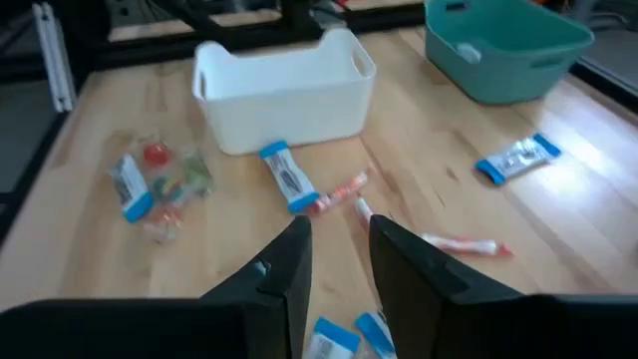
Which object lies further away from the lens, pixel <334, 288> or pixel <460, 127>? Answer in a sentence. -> I think pixel <460, 127>.
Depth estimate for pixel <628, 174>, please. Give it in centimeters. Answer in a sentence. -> Its depth is about 33.9cm.
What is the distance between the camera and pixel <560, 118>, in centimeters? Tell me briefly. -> 40.7cm.
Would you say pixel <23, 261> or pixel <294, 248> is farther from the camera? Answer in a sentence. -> Pixel <23, 261> is the farther one.
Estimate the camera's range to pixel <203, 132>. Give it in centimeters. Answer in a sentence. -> It's 41.2cm away.
